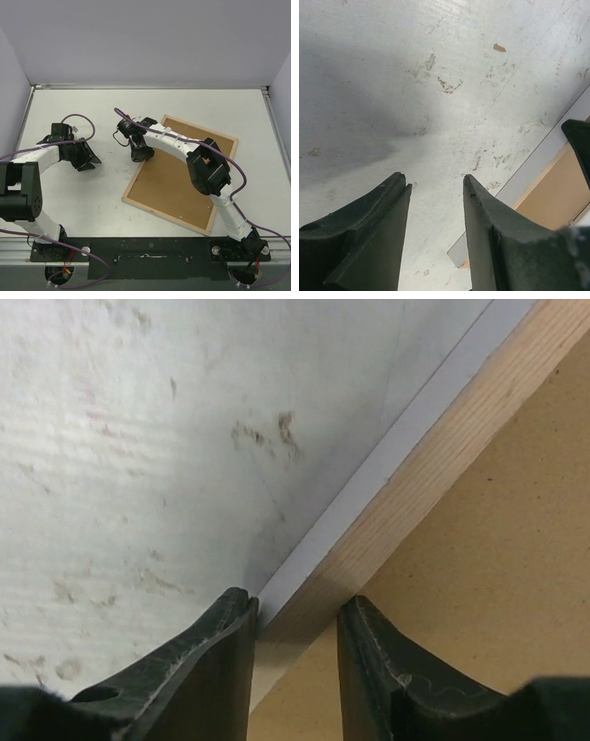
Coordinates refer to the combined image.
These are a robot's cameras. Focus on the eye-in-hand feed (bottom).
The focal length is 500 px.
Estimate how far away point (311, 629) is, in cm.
13.7
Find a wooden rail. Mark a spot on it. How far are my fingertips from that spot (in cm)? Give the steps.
Where the fingertips would meet: at (295, 597), depth ≈ 14.9 cm
Wooden rail: at (477, 411), depth ≈ 11.7 cm
Forward = object depth − fingertip depth = 11.7 − 14.9 = -3.2 cm
Right of the fingertips ≈ 4.4 cm
Down from the fingertips ≈ -4.8 cm
Distance = √(forward² + right² + down²) = √((-3.2)² + 4.4² + (-4.8)²) = 7.3 cm
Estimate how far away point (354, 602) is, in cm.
12.5
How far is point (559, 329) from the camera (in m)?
0.11
